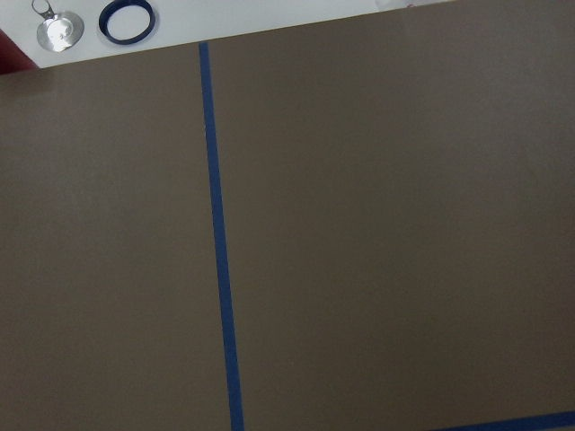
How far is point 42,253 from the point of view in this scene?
37.9cm

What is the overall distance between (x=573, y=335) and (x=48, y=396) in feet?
1.39

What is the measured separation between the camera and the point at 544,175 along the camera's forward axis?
0.36 meters

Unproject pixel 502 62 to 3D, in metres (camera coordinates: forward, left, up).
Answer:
(0.403, -0.208, 0.150)

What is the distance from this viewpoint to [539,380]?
0.32 metres

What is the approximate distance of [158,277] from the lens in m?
0.36

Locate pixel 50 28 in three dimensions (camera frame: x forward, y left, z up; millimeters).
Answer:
(588, 336, 268)

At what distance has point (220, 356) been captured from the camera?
34.0 centimetres

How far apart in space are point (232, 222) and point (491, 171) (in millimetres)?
236

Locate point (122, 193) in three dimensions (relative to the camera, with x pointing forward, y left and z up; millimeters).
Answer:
(391, 155, 22)

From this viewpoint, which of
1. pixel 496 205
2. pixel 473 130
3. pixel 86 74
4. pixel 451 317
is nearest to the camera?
pixel 451 317

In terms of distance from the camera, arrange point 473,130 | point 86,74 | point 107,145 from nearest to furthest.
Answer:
point 473,130 < point 107,145 < point 86,74

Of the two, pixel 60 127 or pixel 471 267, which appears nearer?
pixel 471 267

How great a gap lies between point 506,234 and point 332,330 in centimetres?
16.7

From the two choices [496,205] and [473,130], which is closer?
[496,205]

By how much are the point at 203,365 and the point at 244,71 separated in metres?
0.28

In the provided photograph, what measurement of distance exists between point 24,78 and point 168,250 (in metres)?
0.26

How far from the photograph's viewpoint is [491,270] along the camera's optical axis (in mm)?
344

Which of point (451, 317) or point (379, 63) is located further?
point (379, 63)

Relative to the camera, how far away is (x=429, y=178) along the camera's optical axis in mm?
372

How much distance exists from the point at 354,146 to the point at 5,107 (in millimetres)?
361

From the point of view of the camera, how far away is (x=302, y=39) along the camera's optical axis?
42.8 centimetres

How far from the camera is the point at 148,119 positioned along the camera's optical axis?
41.3 centimetres
